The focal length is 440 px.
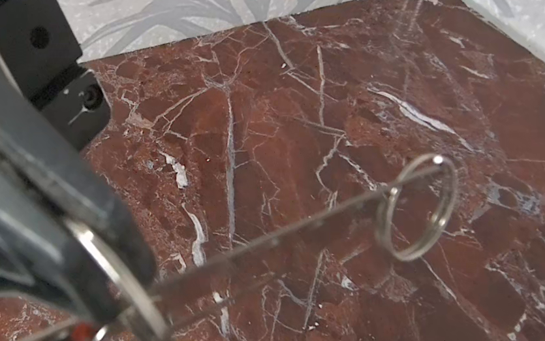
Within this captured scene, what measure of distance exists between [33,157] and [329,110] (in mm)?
522

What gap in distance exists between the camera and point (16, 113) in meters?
0.06

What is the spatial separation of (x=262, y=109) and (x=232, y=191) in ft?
0.40

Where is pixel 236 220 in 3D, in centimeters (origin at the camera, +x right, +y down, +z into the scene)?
(-4.0, 4.6, 45.6)

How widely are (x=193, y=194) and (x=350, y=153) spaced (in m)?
0.18

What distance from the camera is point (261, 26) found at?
652 mm

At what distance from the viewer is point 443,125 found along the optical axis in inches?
22.39

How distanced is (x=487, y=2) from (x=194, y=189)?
20.76 inches

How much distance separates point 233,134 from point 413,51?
0.28 meters

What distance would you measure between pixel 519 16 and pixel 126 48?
547mm

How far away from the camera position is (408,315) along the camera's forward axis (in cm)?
42.8

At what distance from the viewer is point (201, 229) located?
44.3cm

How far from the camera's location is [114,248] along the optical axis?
0.183 ft

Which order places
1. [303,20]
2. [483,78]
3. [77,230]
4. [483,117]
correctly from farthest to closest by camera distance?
1. [303,20]
2. [483,78]
3. [483,117]
4. [77,230]

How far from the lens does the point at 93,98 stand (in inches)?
5.31

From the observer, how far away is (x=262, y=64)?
60.1cm

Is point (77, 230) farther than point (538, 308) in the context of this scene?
No

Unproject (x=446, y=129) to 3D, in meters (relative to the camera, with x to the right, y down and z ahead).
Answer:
(0.178, -0.047, 0.565)

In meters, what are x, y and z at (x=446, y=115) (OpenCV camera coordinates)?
(0.183, -0.062, 0.579)

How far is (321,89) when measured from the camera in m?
0.58

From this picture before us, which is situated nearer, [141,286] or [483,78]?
[141,286]

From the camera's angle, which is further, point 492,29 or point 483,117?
point 492,29

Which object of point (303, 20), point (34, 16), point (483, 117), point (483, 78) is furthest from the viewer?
point (303, 20)
